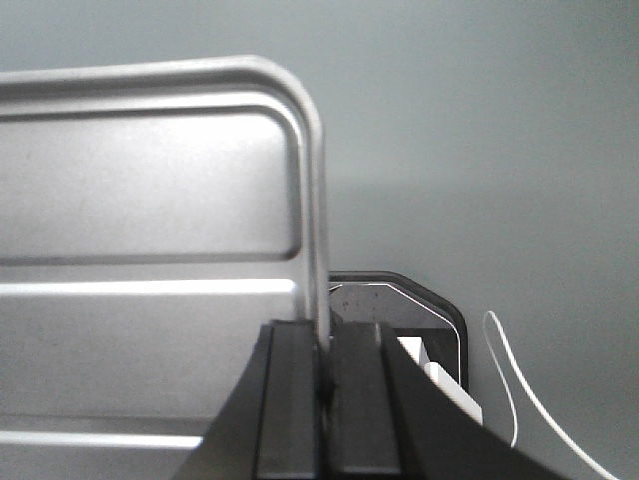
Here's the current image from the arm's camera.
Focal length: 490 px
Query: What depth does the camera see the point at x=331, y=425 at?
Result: Roughly 3.5 inches.
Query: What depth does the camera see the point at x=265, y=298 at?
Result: Roughly 4.9 inches.
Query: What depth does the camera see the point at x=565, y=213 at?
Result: Roughly 35.8 inches.
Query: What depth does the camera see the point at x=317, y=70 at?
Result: Roughly 41.4 inches.
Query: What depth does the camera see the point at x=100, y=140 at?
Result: Roughly 4.7 inches.
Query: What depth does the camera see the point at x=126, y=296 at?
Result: Roughly 5.0 inches.
